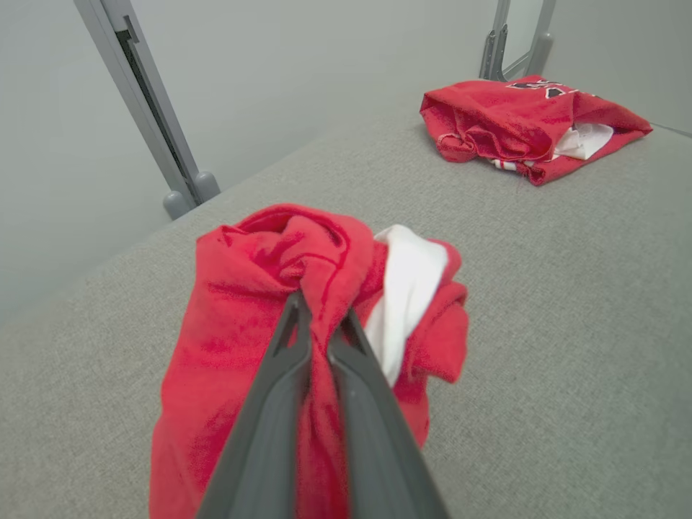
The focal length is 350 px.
Operator: Along the viewing direction, how far away is point (432, 112) in inches?
Robot: 16.7 in
Operator: Tell me the distance from the viewpoint to point (526, 236). In inches, please.
Robot: 12.1 in
Operator: From the viewpoint of this shot, is point (517, 238) under 9 in away? True or false?
Robot: false
Operator: Can you measure point (517, 238) to point (638, 68) in inches?
Robot: 36.3 in
Operator: Can you tell how far point (127, 169) is from the camera in inches?
Robot: 21.9 in
Operator: Which object, point (638, 68) or point (256, 78), has more distance to the camera?
Robot: point (638, 68)
Operator: Give the depth of point (507, 435) relative to the camera. In inches, please.
Robot: 8.2 in
